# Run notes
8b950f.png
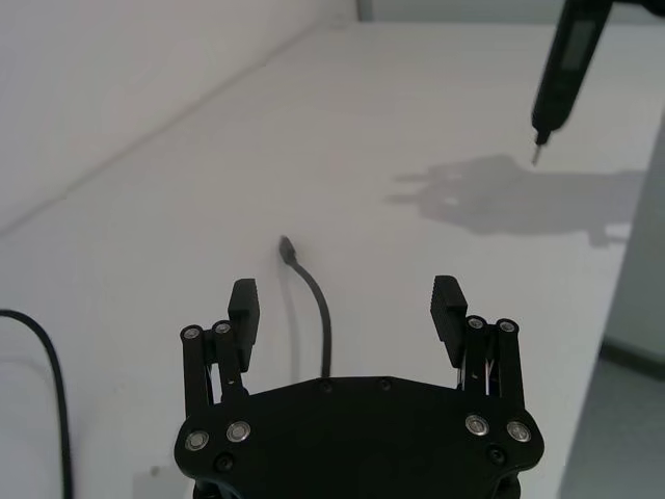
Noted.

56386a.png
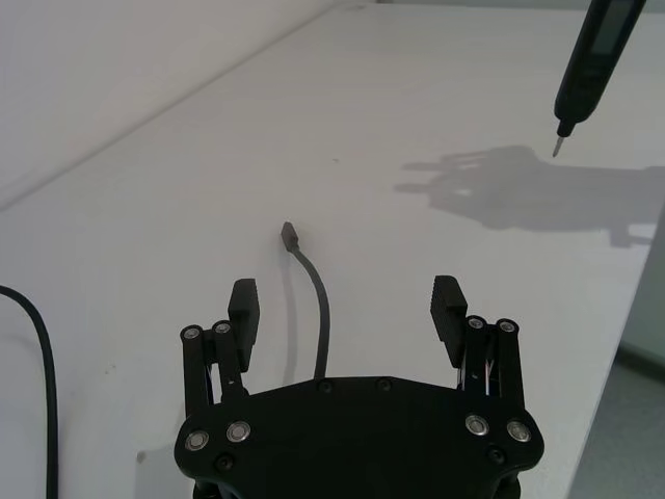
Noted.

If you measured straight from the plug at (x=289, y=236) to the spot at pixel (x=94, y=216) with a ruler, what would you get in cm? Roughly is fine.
roughly 19 cm
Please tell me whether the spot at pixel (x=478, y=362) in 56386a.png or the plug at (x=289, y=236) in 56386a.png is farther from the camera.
the plug at (x=289, y=236) in 56386a.png
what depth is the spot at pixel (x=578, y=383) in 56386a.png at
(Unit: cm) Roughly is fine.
roughly 22 cm
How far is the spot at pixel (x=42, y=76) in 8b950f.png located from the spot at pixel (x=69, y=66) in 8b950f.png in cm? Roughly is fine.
roughly 3 cm
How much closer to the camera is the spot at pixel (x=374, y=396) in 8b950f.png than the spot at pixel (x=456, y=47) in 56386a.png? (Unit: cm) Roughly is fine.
49 cm
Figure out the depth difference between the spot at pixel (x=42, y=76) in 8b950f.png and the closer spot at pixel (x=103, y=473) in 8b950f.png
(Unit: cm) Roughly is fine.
roughly 20 cm
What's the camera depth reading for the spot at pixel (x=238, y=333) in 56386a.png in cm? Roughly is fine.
roughly 15 cm
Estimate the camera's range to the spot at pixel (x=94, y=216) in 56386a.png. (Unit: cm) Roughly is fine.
roughly 38 cm
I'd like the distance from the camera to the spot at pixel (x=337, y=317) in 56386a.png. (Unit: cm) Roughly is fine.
roughly 28 cm
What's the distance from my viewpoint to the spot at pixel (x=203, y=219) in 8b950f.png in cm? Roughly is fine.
roughly 39 cm
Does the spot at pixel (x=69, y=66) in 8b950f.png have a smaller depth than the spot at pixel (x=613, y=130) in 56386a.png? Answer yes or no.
no
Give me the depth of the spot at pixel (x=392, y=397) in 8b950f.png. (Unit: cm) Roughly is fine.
roughly 11 cm
